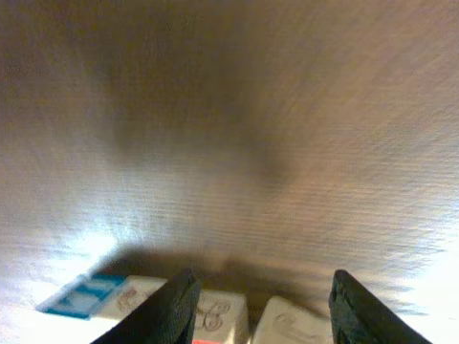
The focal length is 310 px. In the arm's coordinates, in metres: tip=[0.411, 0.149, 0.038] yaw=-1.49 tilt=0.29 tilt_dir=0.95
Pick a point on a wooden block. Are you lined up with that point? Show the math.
Wooden block: pixel (291, 325)
Where the gripper would land: (284, 227)
Gap right in the picture ≈ 0.006 m
Gap up in the picture ≈ -0.043 m
Picture right, in the arm's axes = (cos(yaw), sin(yaw)) = (cos(-1.49), sin(-1.49)) = (0.081, -0.997)
Picture up, in the arm's axes = (-sin(yaw), cos(yaw)) = (0.997, 0.081)
Move = gap right × picture right + gap up × picture up = 0.006 × (0.081, -0.997) + (-0.043) × (0.997, 0.081) = (-0.042, -0.009) m
Goal = tip + move = (0.411, 0.149) + (-0.042, -0.009) = (0.369, 0.140) m
Distance to move = √((-0.042)² + (-0.009)²) = 0.043 m
Lined up (within 0.02 m)? 0.043 ≥ 0.02, so no
